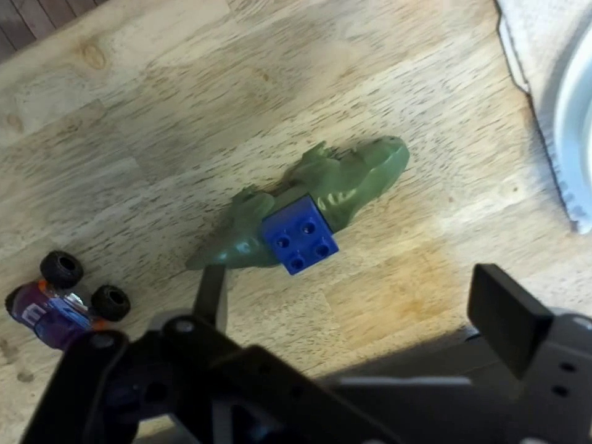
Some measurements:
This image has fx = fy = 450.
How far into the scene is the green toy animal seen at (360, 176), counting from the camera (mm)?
Around 266 millimetres
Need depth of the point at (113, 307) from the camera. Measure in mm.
Around 313 millimetres
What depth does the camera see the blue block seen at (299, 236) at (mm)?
Around 247 millimetres
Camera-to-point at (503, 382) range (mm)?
Around 316 millimetres
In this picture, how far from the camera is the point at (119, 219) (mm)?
Around 310 millimetres
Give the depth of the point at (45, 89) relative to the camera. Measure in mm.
Around 274 millimetres
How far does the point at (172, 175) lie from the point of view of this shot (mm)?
Around 304 millimetres
